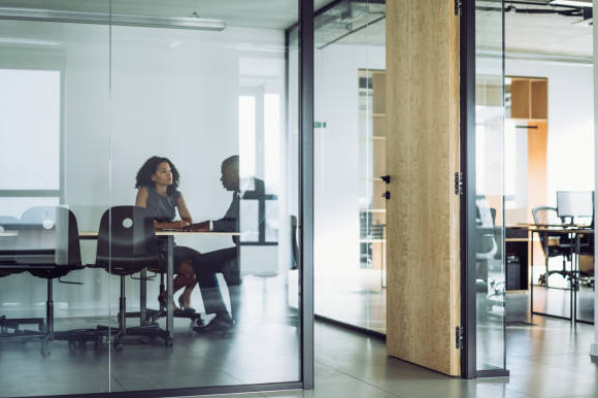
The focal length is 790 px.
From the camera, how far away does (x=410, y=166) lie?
5.46 meters

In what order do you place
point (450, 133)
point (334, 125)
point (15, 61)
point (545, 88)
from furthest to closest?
point (545, 88), point (334, 125), point (450, 133), point (15, 61)

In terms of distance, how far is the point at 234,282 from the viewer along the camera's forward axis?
14.9 feet

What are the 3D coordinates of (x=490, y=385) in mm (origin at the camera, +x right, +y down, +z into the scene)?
(1156, 1125, 4773)

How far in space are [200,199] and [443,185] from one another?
161 centimetres

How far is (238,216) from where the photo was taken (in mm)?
4528

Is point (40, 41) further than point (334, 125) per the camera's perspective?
No

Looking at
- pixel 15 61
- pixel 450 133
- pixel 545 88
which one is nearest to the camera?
pixel 15 61

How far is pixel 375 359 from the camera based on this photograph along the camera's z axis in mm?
5618

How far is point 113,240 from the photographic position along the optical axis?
14.3ft

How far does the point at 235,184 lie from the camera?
4539 millimetres

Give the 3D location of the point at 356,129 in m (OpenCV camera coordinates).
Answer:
(0.50, -0.61, 6.93)

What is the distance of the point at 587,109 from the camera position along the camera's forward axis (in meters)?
12.7

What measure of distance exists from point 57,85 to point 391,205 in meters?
2.57

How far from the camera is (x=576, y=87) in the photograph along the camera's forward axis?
41.2 feet

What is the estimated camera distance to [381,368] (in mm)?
5270

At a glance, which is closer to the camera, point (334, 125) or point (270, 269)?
point (270, 269)

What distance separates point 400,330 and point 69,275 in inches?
95.2

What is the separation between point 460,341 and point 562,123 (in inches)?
332

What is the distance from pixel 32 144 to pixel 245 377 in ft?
5.88

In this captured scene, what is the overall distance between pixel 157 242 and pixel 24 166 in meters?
0.82

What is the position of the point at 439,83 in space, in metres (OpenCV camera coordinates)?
(0.91, -0.75, 5.10)

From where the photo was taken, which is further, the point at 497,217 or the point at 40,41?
the point at 497,217
